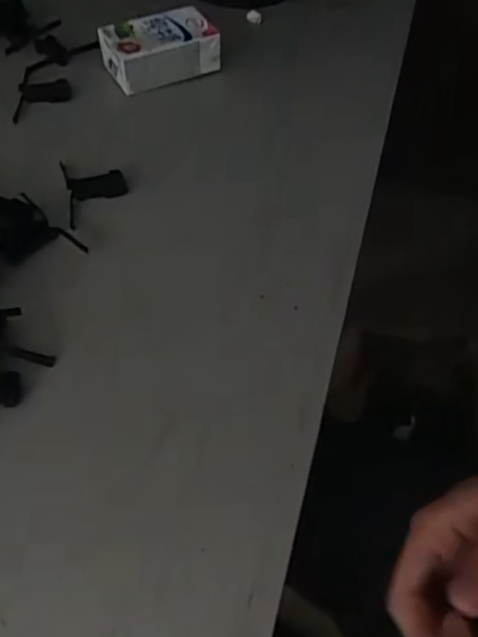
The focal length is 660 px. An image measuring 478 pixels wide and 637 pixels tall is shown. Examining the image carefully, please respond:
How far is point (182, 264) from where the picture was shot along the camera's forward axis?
52.4 cm

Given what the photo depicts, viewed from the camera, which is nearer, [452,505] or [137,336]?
[452,505]

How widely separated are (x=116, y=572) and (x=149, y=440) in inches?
3.19

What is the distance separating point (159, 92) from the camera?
26.76 inches

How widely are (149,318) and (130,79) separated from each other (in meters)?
0.290

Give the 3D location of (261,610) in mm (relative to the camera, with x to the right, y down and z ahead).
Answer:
(12, 154, 349)

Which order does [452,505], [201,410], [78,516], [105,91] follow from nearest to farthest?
[452,505] < [78,516] < [201,410] < [105,91]

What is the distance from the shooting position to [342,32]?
809 mm

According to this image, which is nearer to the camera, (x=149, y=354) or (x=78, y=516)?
(x=78, y=516)

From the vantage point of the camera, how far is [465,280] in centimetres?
110.1

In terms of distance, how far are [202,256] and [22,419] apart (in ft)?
0.625

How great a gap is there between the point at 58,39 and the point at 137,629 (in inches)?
24.39

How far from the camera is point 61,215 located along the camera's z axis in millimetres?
543

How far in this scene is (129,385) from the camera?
44.1cm

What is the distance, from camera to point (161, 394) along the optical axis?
43.6cm

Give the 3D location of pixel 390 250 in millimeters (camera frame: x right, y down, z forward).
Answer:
(261, -118, 1128)

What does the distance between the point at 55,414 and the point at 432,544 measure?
24.6 centimetres

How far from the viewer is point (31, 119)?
2.121 ft

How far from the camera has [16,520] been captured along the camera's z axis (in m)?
0.384

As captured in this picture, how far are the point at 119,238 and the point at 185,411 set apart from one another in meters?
0.173

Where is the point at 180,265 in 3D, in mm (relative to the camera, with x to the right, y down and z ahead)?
(-46, -42, 523)

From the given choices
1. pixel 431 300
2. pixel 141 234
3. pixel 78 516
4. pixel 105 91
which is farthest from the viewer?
pixel 431 300

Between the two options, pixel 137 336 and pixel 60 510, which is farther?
pixel 137 336
